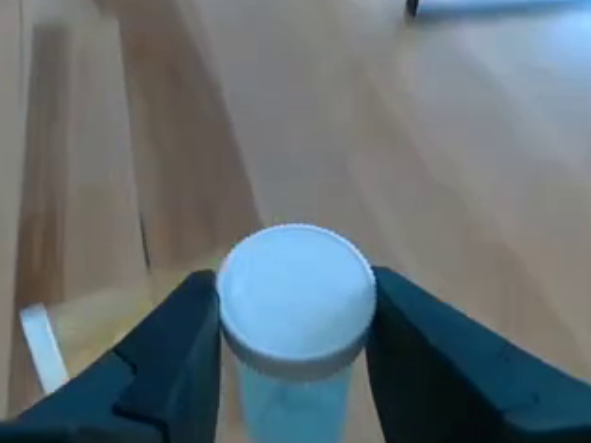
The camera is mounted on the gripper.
- the white cap at <297, 297> distance to camera: 9.6 centimeters
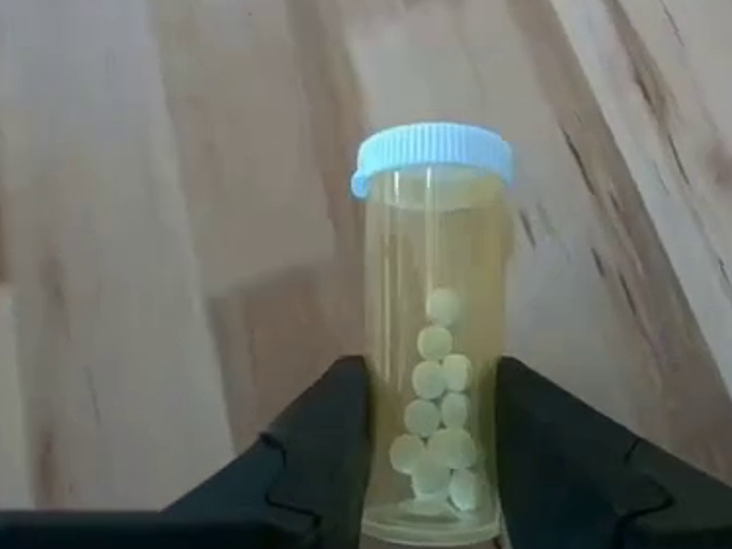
- the spot at pixel <155, 506> distance to camera: 12.4 centimeters
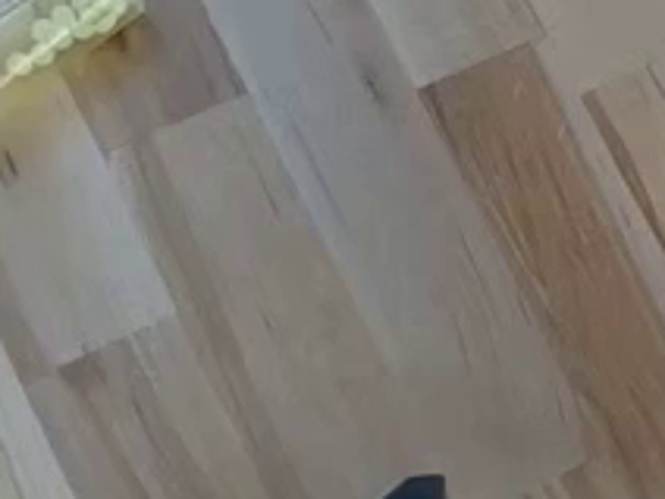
- the spot at pixel <205, 444> distance to camera: 27.8 centimeters
